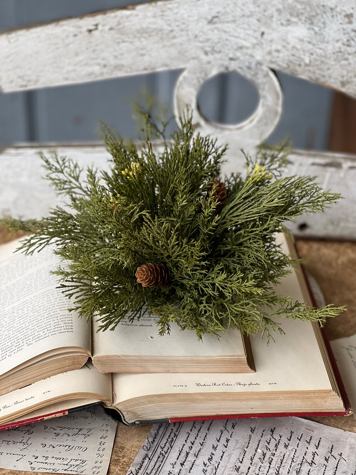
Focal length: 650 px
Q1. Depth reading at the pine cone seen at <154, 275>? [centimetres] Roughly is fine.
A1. approximately 53 cm

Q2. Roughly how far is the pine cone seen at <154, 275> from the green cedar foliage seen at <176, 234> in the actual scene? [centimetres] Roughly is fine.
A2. approximately 4 cm

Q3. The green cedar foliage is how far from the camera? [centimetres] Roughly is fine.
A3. approximately 54 cm

